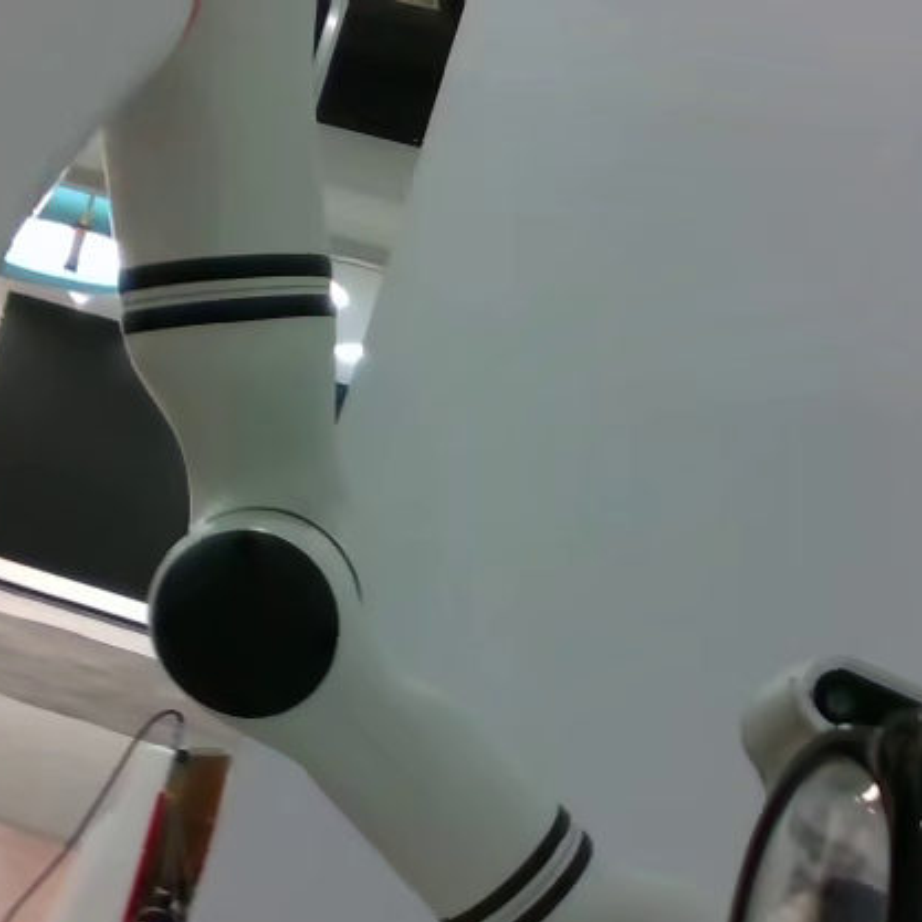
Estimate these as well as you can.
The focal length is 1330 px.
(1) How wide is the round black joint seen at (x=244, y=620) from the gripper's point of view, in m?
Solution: approximately 0.052 m
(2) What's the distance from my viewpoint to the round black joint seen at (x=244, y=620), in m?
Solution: approximately 0.369 m
